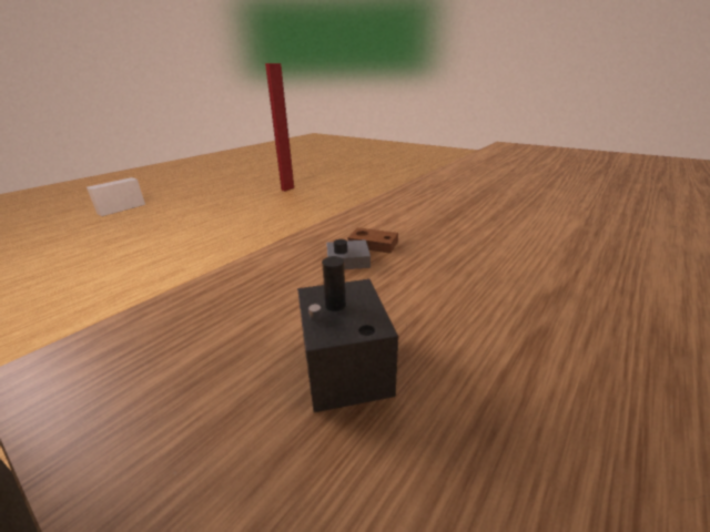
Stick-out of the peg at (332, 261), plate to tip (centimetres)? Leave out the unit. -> 5
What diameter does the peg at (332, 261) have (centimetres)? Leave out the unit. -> 2
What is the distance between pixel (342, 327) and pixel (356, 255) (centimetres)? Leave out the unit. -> 24
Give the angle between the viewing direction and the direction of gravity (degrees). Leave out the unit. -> 61
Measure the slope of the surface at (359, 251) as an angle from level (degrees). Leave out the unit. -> 1
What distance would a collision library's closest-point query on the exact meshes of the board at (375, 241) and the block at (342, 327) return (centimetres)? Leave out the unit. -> 20
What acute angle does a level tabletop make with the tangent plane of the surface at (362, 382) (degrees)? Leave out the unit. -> 90
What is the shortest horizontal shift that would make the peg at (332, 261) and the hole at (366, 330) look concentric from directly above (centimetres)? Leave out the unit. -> 5
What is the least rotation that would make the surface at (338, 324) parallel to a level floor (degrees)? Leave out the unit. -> 0
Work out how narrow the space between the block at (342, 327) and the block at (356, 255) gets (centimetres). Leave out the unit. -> 15
